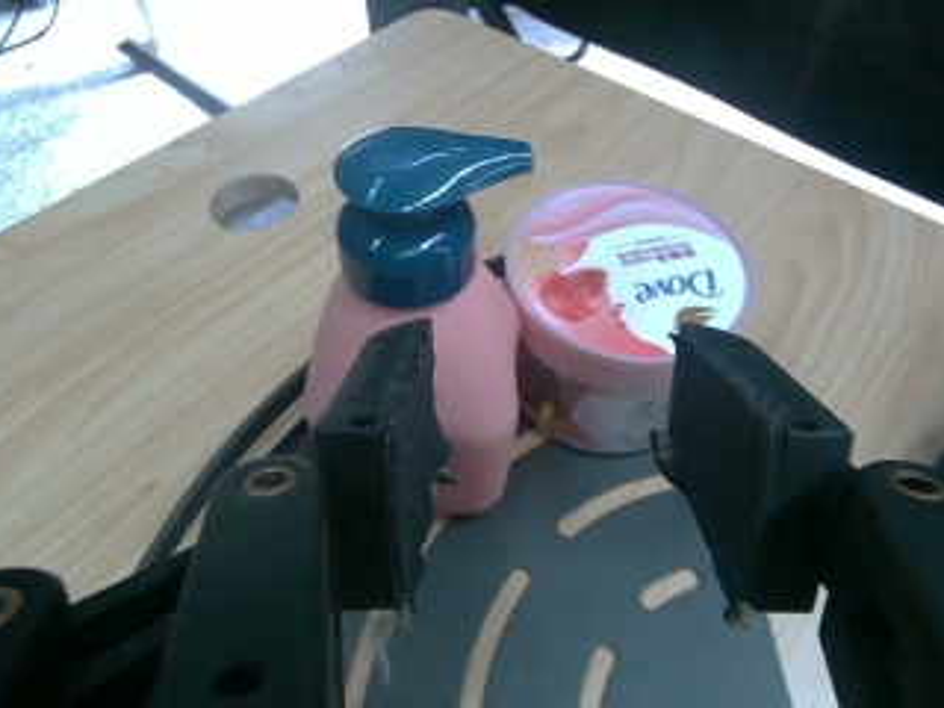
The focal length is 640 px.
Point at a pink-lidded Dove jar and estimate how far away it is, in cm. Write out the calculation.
Location: (623, 261)
Opposite edges: (528, 415), (680, 198)
Size in the image = √((680 − 528)² + (415 − 198)²) = 265 px
Physical size ≈ 11.1 cm
Distance from the camera = focal length × physical size ÷ size in the image = 640 × 11.1 ÷ 265 = 26.8 cm
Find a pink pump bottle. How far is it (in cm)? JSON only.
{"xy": [411, 169], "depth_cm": 16.1}
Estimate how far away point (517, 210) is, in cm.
37.0
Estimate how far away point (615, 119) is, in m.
0.431
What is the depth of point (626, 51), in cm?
133.9
